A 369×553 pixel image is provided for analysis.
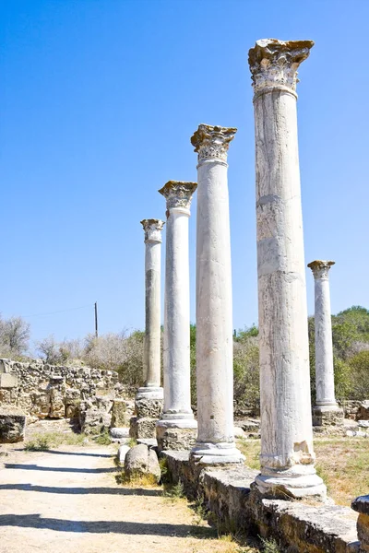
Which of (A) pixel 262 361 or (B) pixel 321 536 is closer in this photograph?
(B) pixel 321 536

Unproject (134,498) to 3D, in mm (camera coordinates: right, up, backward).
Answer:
(-815, -3597, -9086)

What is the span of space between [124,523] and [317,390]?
16298 mm

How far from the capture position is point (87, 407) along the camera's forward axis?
21.1 metres

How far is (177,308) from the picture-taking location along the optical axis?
12422 millimetres

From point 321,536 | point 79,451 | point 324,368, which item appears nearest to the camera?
point 321,536

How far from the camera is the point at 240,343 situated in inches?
1762

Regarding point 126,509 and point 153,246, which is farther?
point 153,246

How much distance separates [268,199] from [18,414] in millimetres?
12955

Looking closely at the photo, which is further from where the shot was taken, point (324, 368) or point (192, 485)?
point (324, 368)

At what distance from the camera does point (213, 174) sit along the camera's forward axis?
9758 millimetres

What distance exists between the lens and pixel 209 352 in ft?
29.7

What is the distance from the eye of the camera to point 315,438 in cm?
2011

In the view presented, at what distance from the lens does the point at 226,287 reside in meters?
9.39

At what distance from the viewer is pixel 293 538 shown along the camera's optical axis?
5254 millimetres

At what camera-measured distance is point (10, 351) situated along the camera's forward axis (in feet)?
140

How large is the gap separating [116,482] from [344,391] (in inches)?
849

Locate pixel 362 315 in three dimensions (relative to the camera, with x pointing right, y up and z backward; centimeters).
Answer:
(2252, -497, -7106)

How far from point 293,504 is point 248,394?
77.2 ft

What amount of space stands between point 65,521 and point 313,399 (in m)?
22.8

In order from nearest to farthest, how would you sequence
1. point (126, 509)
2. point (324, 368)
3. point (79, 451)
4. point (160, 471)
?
1. point (126, 509)
2. point (160, 471)
3. point (79, 451)
4. point (324, 368)

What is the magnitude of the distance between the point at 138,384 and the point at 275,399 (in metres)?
25.2

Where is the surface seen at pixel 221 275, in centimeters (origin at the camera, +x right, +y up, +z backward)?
(62, 2, -938)
